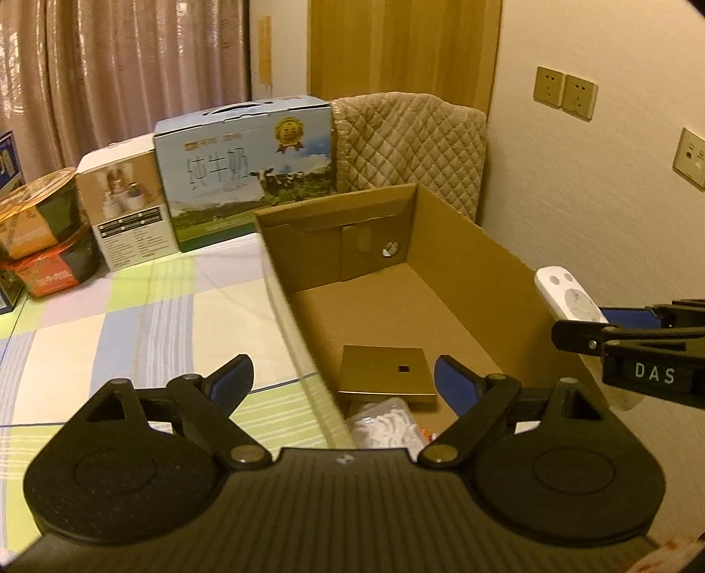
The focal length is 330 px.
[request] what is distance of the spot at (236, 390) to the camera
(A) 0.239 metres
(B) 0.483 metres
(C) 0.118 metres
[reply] (C) 0.118 metres
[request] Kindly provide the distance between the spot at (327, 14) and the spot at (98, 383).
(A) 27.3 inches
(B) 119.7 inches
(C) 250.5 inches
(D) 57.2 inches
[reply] (A) 27.3 inches
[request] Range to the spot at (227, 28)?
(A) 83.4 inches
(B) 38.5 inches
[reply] (B) 38.5 inches
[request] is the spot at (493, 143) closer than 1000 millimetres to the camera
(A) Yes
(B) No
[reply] (A) Yes
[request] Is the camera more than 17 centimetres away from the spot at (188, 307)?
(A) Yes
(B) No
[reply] (A) Yes
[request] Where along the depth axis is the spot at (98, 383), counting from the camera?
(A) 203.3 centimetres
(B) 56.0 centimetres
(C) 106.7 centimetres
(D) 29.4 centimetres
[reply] (D) 29.4 centimetres
